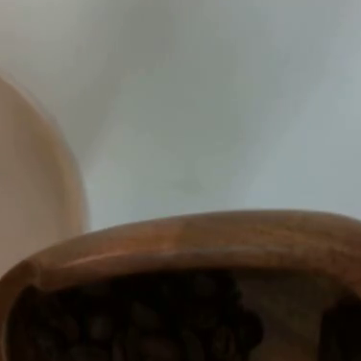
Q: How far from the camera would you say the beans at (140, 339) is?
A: 13.2 cm from the camera.
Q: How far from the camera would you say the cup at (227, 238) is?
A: 10.5 cm from the camera.
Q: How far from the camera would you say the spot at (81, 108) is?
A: 34.2 cm from the camera.
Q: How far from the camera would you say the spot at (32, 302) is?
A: 12.5 cm from the camera.
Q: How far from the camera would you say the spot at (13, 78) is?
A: 33.4 cm from the camera.
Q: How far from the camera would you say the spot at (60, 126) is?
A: 33.9 cm from the camera.
